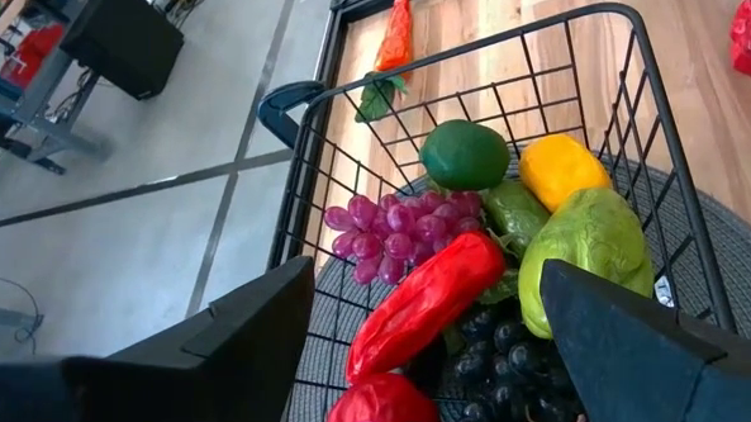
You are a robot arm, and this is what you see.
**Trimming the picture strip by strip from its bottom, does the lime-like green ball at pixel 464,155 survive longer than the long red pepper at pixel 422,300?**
yes

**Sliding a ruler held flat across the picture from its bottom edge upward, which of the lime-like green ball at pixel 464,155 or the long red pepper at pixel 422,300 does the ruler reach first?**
the long red pepper

